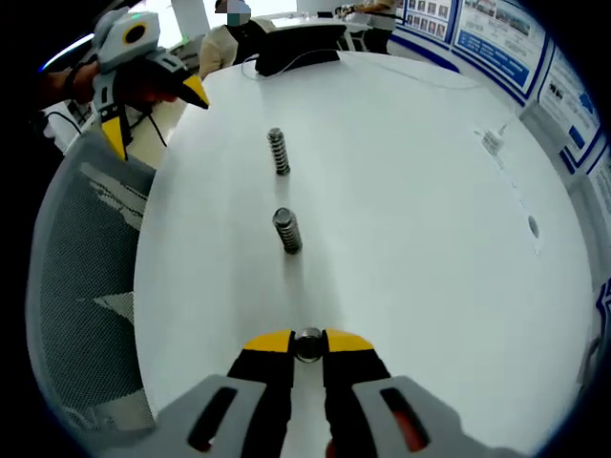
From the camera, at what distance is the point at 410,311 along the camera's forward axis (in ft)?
0.495

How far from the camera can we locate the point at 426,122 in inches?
10.13

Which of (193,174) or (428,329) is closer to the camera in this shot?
(428,329)

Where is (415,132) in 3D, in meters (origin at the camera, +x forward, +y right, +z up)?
(0.245, 0.162, 0.159)

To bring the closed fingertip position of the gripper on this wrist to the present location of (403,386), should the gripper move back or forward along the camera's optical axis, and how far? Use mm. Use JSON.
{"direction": "back", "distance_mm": 78}

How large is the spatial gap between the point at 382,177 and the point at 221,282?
0.651 feet

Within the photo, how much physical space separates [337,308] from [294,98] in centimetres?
33.0

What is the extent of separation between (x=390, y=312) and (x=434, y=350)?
6.1 cm

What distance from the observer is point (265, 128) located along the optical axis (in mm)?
253

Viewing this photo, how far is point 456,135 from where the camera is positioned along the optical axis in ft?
0.815

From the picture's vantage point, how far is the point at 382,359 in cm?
13.6

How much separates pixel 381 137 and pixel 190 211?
260 mm

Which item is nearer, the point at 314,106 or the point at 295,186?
the point at 295,186

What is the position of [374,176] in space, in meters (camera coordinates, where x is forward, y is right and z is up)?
(0.209, 0.073, 0.067)

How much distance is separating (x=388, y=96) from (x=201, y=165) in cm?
34.3

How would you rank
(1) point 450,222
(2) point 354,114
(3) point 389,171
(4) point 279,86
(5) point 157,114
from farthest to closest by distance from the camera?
(5) point 157,114
(4) point 279,86
(2) point 354,114
(3) point 389,171
(1) point 450,222

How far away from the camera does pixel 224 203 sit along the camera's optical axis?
202 mm

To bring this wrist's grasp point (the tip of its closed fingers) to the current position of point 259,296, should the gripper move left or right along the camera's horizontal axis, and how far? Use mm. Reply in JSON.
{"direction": "left", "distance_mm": 47}

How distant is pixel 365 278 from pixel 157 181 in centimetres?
30.6

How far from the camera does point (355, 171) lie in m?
0.213

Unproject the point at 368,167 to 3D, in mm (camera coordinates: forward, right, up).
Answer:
(215, 68, 80)

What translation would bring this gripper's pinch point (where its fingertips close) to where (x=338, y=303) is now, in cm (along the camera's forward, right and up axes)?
(3.3, 2.0, 0.6)

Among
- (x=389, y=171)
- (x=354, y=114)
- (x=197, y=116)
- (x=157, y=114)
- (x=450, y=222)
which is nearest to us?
(x=450, y=222)

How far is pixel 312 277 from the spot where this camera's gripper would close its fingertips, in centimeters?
5.1

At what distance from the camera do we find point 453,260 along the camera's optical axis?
0.545 ft

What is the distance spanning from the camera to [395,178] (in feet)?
0.679

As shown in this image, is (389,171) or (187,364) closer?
(187,364)
